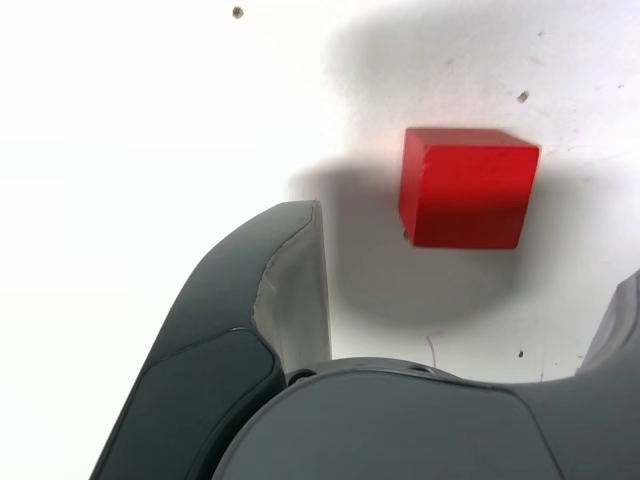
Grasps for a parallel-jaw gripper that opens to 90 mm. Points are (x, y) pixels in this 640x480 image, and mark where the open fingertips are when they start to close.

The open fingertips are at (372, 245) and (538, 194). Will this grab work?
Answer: Yes

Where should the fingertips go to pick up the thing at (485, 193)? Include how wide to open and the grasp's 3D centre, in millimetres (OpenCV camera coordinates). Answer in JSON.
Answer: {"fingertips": [[361, 199], [544, 158]], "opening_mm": 79, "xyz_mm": [58, -26, 169]}

